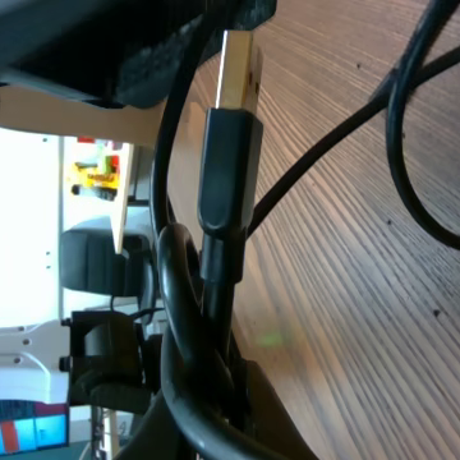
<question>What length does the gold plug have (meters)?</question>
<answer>Best guess, 0.017m.</answer>
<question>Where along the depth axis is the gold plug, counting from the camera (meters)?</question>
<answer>Estimated at 0.085m.</answer>
